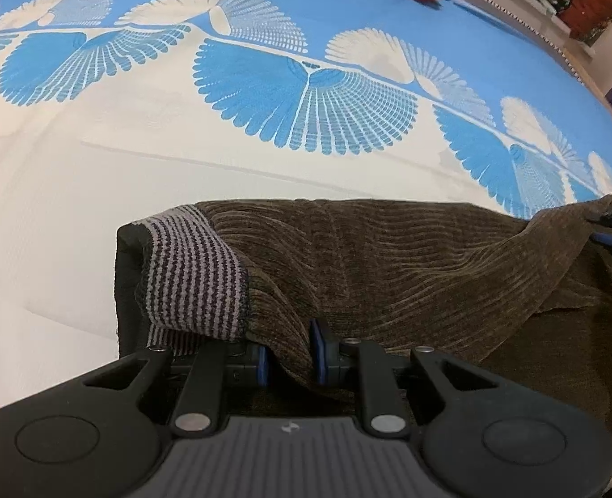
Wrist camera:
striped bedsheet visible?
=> No.
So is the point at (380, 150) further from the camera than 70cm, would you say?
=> No.
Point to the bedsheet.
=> (257, 13)
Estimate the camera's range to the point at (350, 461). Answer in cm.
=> 5.0cm.
